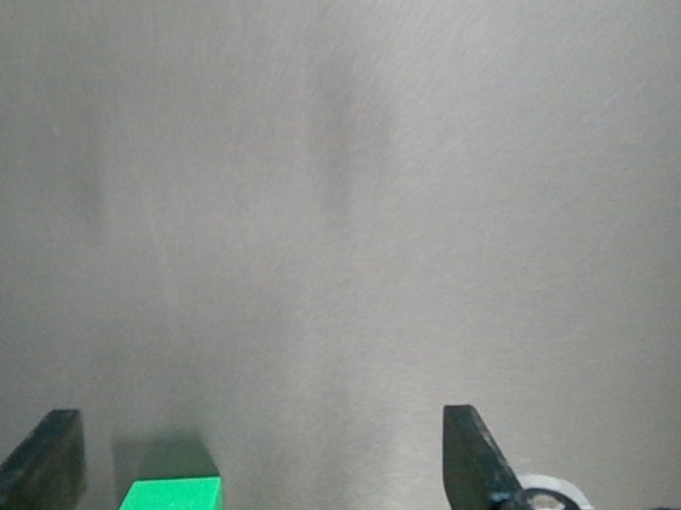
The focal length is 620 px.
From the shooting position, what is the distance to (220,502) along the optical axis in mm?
241

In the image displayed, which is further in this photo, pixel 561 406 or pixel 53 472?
pixel 561 406

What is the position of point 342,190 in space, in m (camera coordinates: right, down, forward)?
(0.001, -0.025, 0.237)

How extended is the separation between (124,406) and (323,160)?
124 mm

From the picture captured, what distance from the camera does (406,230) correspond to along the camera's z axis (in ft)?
0.789

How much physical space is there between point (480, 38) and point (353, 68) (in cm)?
5.0

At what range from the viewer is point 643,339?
25.2 centimetres

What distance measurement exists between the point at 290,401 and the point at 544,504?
146 millimetres

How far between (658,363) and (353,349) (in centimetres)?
12.2

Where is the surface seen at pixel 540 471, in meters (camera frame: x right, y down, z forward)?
(0.080, 0.086, 0.256)

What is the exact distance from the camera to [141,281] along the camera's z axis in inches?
9.25

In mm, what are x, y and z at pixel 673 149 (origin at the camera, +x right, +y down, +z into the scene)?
(130, -41, 244)

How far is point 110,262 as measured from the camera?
23.3cm

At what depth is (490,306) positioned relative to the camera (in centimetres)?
24.6

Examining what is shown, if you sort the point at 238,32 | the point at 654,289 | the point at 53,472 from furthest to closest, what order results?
the point at 654,289 → the point at 238,32 → the point at 53,472

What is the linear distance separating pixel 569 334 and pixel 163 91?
185mm

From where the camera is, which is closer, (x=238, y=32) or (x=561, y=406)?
(x=238, y=32)

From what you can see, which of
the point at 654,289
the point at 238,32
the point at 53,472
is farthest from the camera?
the point at 654,289

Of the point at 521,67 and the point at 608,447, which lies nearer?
the point at 521,67

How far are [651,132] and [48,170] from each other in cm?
23.4

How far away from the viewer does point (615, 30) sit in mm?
237

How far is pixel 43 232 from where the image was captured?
0.230 m

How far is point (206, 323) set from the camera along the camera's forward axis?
0.783ft
